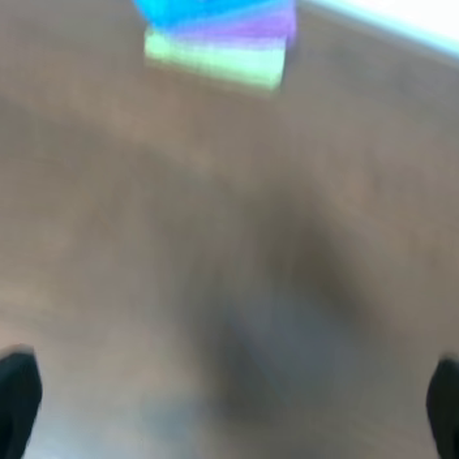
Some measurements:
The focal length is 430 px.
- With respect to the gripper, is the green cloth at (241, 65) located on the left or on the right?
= right
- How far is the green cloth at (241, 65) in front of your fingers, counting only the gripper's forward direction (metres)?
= 0.429
